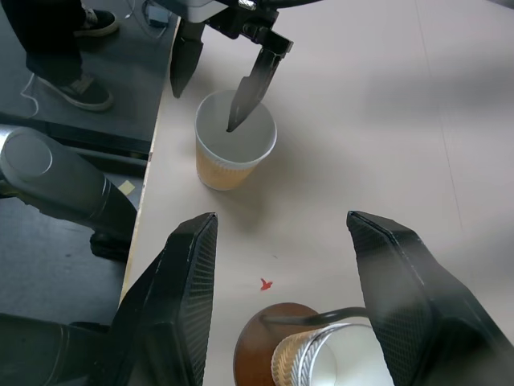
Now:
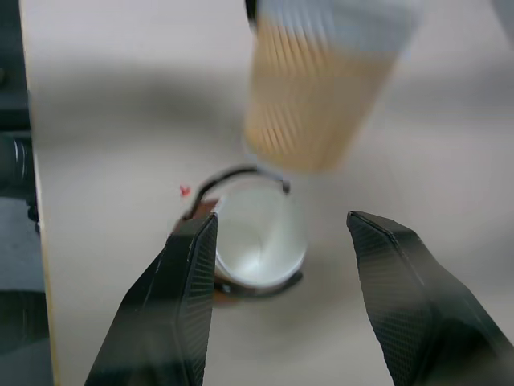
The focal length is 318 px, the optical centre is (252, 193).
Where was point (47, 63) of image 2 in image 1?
[168, 122]
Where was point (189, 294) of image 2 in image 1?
on the gripper
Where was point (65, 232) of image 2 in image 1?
hidden
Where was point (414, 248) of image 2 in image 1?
on the gripper
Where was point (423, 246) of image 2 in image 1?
on the gripper
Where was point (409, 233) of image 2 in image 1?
on the gripper
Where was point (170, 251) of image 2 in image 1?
on the gripper
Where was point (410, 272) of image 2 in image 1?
on the gripper
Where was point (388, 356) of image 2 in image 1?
on the gripper
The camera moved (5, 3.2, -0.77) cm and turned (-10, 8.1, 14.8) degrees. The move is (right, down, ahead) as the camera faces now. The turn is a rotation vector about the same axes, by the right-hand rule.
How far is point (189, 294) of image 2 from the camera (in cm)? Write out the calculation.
Match in image 1: it moves with the camera, so can't triangulate
Depth ≈ 6.6 cm
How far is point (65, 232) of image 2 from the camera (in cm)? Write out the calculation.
Match in image 1: hidden, so can't triangulate
Depth ≈ 29.7 cm
